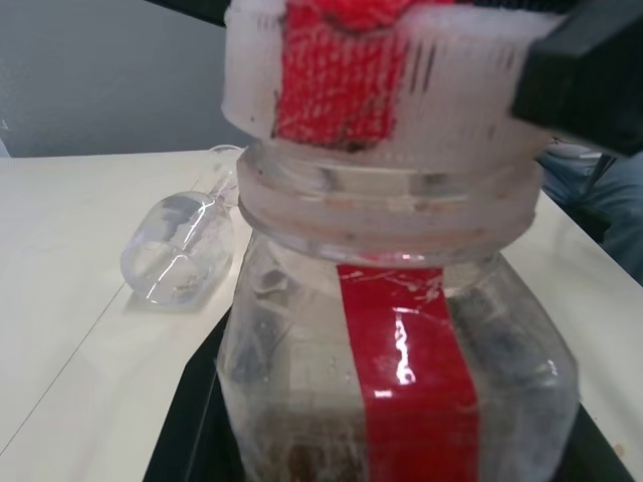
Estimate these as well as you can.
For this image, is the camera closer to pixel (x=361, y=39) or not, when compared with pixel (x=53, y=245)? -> Yes.
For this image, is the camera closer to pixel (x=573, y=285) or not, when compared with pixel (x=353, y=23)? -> No.
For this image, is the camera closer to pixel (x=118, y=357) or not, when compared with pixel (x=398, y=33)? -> No.
